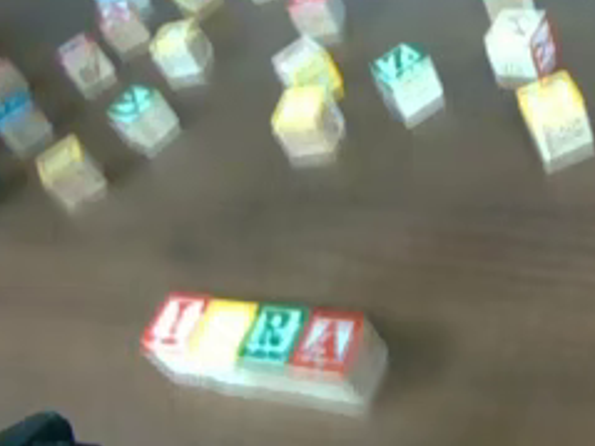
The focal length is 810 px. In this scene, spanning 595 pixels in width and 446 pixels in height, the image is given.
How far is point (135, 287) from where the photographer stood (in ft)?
1.68

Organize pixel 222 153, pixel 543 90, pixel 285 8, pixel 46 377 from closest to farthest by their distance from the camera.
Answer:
1. pixel 543 90
2. pixel 46 377
3. pixel 222 153
4. pixel 285 8

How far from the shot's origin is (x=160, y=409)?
0.44 meters

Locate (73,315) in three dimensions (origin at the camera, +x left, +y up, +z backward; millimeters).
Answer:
(127, -53, -520)

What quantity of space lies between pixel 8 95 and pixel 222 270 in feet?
1.18

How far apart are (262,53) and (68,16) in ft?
0.97

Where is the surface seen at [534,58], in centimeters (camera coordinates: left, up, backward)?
(-14.2, 9.9, -46.6)

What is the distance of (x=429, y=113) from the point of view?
50.2 centimetres

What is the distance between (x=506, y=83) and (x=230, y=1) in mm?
320

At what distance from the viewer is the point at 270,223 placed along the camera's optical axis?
0.50 m

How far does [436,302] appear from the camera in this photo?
1.310 ft

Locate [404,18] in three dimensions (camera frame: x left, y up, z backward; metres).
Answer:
(-0.079, 0.150, -0.586)

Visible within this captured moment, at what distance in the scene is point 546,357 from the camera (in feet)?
1.15

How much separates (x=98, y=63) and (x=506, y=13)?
0.37 meters

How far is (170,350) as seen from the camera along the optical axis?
423 mm

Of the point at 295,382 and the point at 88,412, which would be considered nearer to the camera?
the point at 295,382

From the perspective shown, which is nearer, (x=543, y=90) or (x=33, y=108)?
(x=543, y=90)

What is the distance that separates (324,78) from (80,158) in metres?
0.17

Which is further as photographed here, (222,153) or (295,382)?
(222,153)

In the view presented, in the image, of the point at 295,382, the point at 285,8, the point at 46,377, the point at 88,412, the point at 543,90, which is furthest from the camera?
the point at 285,8

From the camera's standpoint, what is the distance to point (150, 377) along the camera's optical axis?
456 mm

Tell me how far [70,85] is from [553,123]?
463mm

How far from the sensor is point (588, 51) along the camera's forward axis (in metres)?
0.47
